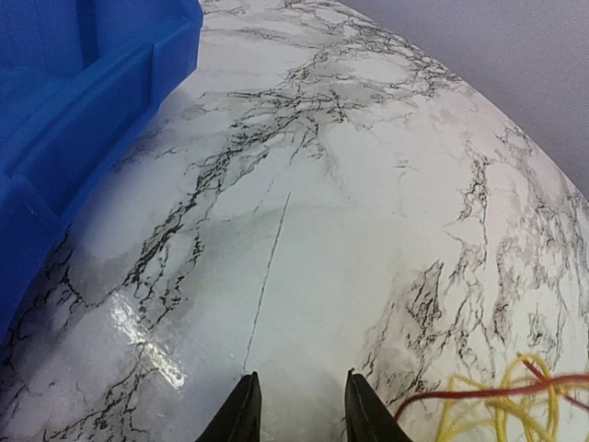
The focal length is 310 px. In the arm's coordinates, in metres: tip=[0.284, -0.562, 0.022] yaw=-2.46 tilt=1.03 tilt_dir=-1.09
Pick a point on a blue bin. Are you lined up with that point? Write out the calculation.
Blue bin: pixel (75, 120)
Spot straight below the gripper: (295, 390)
Offset right in the image: about -0.084 m
Offset up in the image: about 0.063 m
Image right, in the arm's axes = (cos(yaw), sin(yaw)) = (cos(-2.46), sin(-2.46)) = (-0.777, -0.630)
Image up, in the arm's axes = (-sin(yaw), cos(yaw)) = (0.630, -0.777)
Move = offset right * image right + offset up * image up = -0.084 * (-0.777, -0.630) + 0.063 * (0.630, -0.777) = (0.105, 0.004) m
Target = tip + move = (0.284, -0.562) + (0.105, 0.004) = (0.389, -0.558) m
Length of the move = sqrt(0.105^2 + 0.004^2) = 0.105 m
Lined up (within 0.02 m)? 0.105 >= 0.02, so no
